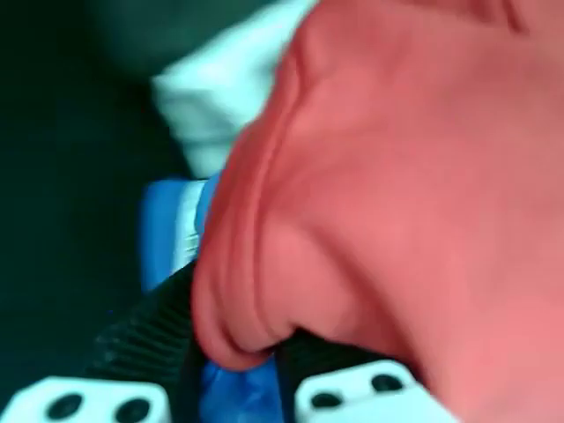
Q: What's the distance to point x=254, y=70 from the camera position?
A: 16.1 cm.
Q: Work out how far point x=177, y=79 is from the camera's viewpoint.
A: 16.3 cm.
Q: Give the depth of point x=197, y=39 relative to the camera.
A: 16.2 cm.
Q: distance camera point x=218, y=24
A: 16.1 cm.
Q: Not the pixel distance, the real one: how far is point x=199, y=48 from point x=254, y=70?
A: 2.4 cm.
